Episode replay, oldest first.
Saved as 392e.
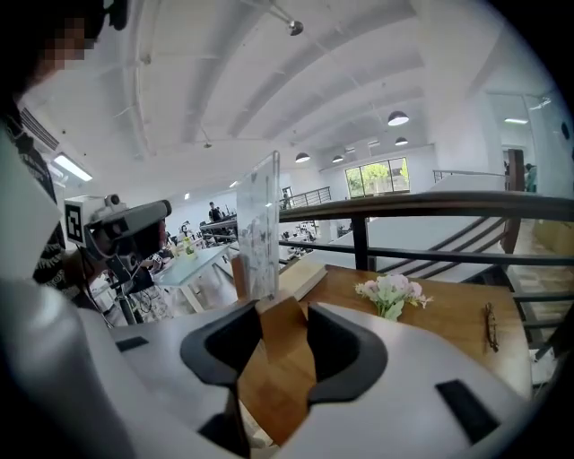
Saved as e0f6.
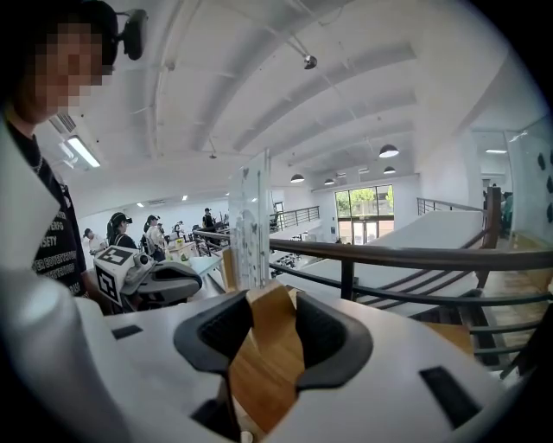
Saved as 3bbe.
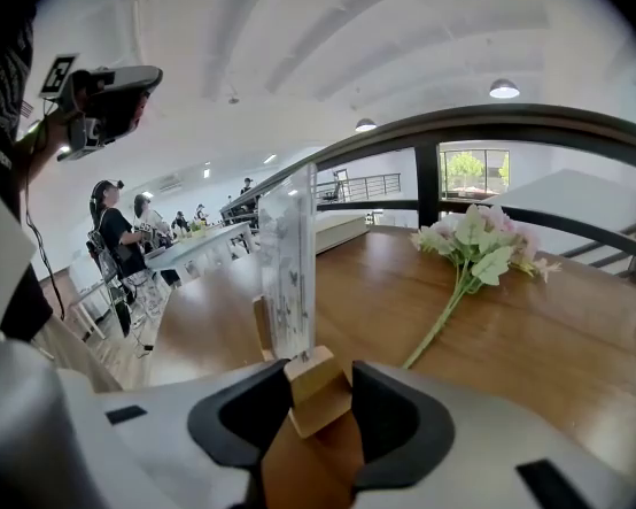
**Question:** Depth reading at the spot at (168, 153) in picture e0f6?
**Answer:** 9.6 ft.

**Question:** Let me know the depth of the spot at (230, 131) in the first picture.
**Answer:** 11.5 ft.

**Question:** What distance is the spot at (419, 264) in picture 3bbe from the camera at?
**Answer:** 0.8 ft.

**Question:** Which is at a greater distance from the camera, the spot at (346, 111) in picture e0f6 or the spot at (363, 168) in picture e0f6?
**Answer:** The spot at (363, 168) in picture e0f6.

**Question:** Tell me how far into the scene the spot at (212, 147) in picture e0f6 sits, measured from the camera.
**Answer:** 11.6 ft.

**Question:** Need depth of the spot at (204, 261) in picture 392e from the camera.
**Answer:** 3.9 ft.

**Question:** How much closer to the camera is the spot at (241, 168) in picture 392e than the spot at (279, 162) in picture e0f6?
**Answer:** 3.8 ft.

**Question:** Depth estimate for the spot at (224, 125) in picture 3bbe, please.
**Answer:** 10.9 ft.

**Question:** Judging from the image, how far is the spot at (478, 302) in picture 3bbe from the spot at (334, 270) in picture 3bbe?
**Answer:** 0.7 ft.

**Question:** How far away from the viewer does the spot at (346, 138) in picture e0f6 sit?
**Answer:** 12.8 ft.

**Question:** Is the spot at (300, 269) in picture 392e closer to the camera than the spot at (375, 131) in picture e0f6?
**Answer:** Yep.

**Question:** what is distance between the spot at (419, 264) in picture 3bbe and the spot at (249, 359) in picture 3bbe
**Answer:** 0.9 ft.

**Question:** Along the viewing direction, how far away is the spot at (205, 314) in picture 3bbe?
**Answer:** 0.9 ft.

